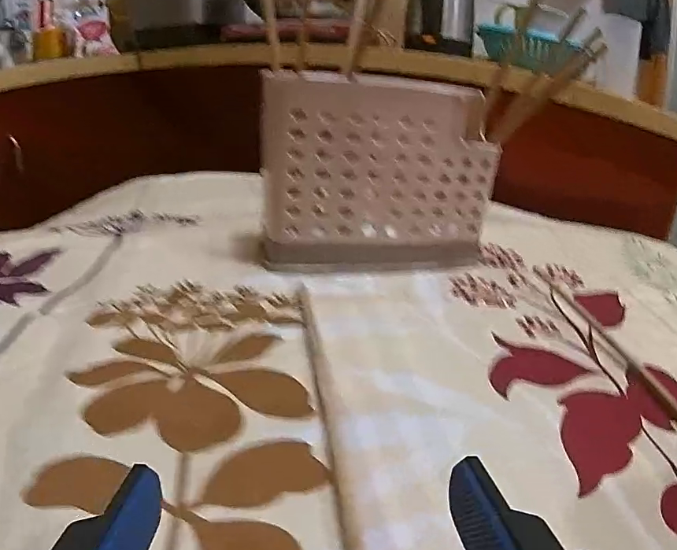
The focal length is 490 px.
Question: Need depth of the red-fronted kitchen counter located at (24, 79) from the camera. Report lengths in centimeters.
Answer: around 66.2 cm

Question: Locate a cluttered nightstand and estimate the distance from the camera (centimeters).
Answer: not in the image

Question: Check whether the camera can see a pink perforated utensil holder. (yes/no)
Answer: yes

